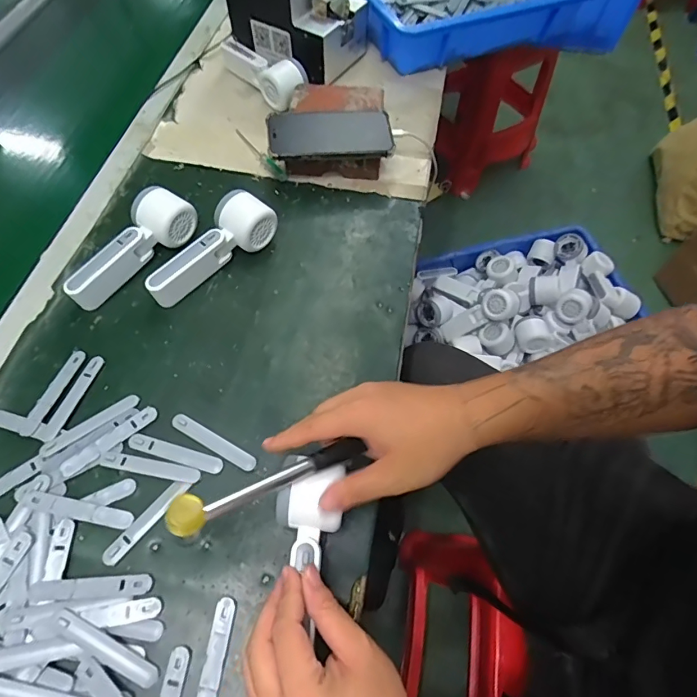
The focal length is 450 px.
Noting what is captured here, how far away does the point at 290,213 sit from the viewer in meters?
0.581

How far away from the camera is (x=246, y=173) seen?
0.608 m

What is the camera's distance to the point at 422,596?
2.937 feet

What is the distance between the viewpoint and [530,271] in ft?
3.396

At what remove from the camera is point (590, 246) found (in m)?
1.057

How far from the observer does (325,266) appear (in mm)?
542

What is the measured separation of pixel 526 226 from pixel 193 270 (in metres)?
1.483

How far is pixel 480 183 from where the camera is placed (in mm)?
1558

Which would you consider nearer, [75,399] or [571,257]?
[75,399]

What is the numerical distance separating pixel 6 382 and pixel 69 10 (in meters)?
1.776

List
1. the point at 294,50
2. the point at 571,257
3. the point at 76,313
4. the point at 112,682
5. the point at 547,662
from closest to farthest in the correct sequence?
the point at 112,682 → the point at 547,662 → the point at 76,313 → the point at 294,50 → the point at 571,257

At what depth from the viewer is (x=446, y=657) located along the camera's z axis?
1002mm

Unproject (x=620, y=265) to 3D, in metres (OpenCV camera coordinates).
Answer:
(0.952, -0.292, 1.586)

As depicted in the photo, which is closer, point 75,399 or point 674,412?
point 674,412

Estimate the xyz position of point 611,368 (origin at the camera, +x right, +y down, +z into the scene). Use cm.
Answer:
(20.0, 1.5, 34.8)

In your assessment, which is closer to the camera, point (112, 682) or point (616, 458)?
point (112, 682)

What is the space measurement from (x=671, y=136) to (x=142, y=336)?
1892 millimetres

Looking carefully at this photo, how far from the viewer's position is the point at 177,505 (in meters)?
0.299

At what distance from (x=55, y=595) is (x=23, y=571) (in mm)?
36

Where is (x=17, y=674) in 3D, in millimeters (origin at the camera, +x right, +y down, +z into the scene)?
(-250, 246, 338)

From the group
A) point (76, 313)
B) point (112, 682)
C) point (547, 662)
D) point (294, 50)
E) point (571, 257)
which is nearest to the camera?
point (112, 682)

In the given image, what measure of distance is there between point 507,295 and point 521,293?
0.101 meters

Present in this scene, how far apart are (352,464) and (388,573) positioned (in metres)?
0.825
